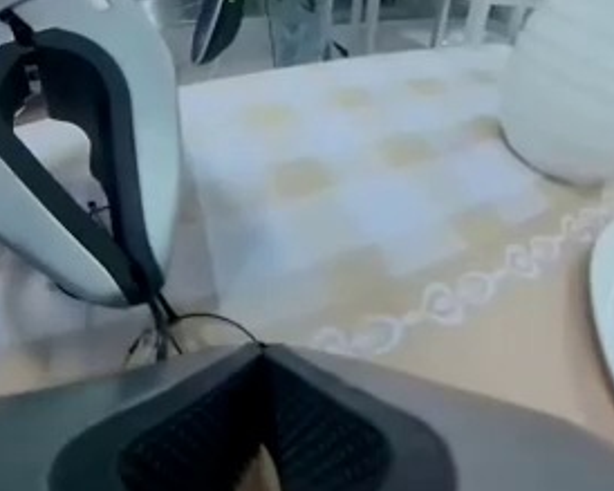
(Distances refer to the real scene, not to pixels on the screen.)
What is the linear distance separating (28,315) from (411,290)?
0.168 m

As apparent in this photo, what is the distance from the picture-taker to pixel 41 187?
8.0 centimetres

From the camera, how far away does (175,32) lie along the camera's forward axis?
190.9cm

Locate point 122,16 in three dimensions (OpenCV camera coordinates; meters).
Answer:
(-0.063, -0.077, 0.087)

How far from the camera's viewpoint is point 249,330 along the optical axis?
0.130m

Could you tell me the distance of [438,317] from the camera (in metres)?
0.136

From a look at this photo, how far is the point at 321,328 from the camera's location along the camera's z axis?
13.2 cm

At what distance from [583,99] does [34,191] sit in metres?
0.246

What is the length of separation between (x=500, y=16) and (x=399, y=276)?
323.1cm

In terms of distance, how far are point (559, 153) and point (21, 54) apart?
261mm

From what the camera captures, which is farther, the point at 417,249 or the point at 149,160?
the point at 417,249

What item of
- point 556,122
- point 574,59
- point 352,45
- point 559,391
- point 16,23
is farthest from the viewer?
point 352,45

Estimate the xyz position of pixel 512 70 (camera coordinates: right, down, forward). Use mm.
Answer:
(138, -108, 185)

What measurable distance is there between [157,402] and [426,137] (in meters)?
0.211

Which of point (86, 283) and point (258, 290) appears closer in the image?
point (86, 283)

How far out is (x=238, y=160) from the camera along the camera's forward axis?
193mm

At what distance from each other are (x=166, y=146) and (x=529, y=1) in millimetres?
1531

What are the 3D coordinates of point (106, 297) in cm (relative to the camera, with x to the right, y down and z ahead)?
(-6.3, 1.8, 9.7)

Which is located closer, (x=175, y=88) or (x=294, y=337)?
(x=175, y=88)

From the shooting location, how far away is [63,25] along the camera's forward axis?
76 millimetres

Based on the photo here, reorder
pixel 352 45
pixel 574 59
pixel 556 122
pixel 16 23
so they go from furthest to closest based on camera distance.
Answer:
pixel 352 45 > pixel 556 122 > pixel 574 59 > pixel 16 23

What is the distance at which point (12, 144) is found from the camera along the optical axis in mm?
74

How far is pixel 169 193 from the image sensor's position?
0.343ft
